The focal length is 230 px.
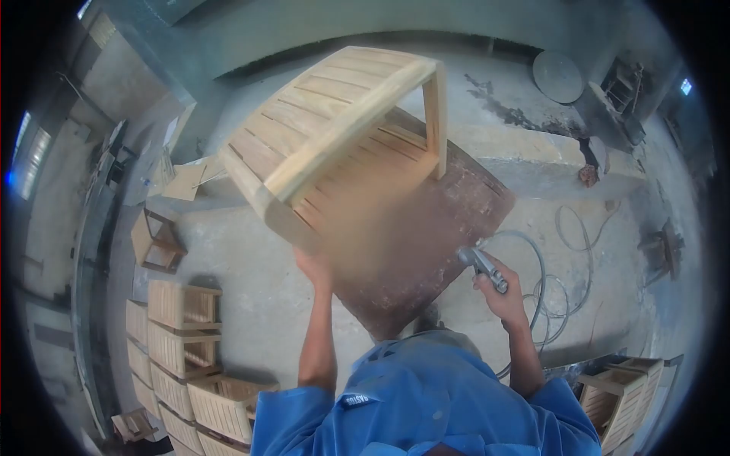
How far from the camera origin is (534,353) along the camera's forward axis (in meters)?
0.28

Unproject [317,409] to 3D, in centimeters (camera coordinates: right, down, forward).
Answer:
(-7.4, 26.2, 26.0)

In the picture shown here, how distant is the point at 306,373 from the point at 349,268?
420 mm

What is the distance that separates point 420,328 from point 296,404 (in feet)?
3.54

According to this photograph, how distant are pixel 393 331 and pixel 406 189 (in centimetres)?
46.1

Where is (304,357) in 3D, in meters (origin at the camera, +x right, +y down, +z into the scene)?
(-0.122, 0.246, 0.388)

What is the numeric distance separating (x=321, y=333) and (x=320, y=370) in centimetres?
7.7

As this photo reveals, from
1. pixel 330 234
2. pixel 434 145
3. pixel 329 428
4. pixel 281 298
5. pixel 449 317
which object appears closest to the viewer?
pixel 329 428

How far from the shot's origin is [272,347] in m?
1.36

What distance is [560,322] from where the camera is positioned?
1.06 m

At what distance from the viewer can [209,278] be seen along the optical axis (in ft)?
5.22

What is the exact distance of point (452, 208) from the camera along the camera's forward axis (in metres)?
0.79

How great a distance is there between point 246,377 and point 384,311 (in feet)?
4.80

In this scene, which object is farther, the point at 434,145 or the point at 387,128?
the point at 387,128

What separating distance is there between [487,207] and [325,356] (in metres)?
0.72

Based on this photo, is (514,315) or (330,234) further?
(330,234)

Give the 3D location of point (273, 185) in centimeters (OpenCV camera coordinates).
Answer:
(-14.1, -6.5, 32.6)

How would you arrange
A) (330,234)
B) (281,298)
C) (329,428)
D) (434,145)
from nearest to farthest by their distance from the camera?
(329,428) → (434,145) → (330,234) → (281,298)

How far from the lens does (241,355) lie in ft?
4.56

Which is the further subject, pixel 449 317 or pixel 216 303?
pixel 216 303

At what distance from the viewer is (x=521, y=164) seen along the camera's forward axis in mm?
1033

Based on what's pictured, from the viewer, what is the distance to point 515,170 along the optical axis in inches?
42.83

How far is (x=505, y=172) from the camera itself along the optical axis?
3.645 ft
